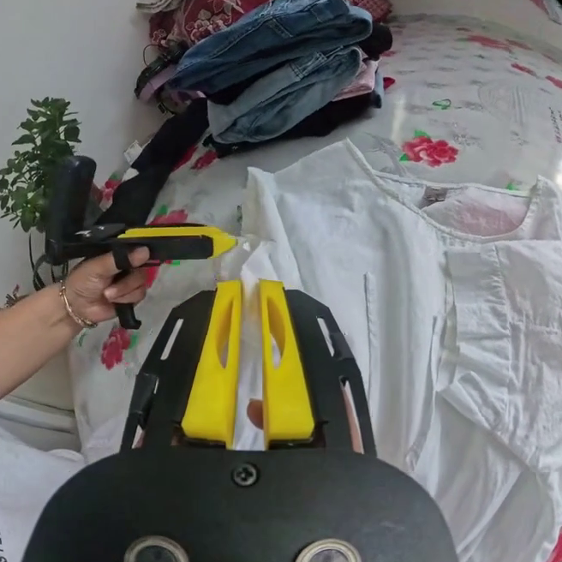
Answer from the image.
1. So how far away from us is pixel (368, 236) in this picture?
about 323 mm
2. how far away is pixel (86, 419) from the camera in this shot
about 342 mm
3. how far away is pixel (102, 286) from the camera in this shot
about 187 mm
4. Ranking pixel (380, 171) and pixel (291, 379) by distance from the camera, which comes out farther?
pixel (380, 171)
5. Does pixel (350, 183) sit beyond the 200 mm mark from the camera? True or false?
true
